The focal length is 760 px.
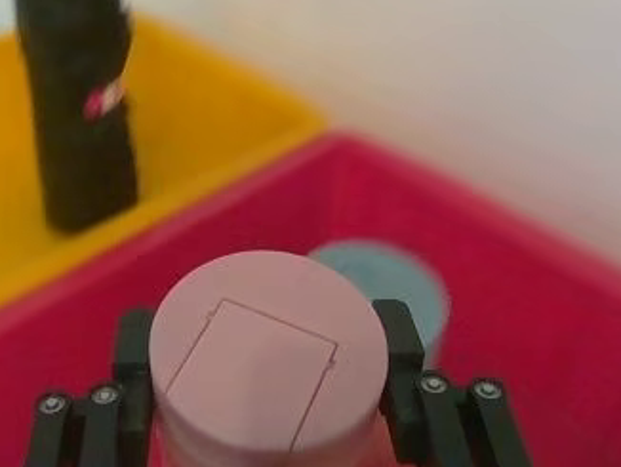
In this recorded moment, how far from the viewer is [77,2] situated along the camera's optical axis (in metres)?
0.280

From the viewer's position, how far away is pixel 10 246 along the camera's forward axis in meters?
0.356

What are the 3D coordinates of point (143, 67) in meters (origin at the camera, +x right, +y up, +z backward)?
(-0.093, 0.093, -0.409)

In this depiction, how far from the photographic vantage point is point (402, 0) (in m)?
0.358

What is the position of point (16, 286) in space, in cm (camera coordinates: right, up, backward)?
(-9.8, -1.8, -24.4)

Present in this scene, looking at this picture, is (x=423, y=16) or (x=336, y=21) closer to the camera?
(x=423, y=16)

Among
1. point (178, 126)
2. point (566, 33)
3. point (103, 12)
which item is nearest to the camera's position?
point (103, 12)

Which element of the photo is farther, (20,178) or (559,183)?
(20,178)

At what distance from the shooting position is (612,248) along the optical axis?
346mm

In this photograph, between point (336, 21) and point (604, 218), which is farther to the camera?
point (336, 21)

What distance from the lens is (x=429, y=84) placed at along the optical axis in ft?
1.216

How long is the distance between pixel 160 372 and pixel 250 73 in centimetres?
24.4

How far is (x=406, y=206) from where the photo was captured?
31.6cm

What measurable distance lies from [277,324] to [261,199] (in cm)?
14.8

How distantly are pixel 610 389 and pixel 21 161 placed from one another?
30.9cm

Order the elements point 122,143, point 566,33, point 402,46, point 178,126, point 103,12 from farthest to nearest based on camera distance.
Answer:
point 178,126 → point 402,46 → point 122,143 → point 566,33 → point 103,12

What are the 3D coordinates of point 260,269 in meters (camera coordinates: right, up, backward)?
(-0.011, -0.008, -0.164)

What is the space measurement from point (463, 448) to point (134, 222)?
167mm

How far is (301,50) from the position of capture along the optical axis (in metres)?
0.417

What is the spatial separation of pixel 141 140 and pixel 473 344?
0.217m

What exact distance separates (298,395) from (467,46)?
24.2cm

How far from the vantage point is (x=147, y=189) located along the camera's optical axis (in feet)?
1.304

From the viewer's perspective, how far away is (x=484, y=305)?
0.311 meters
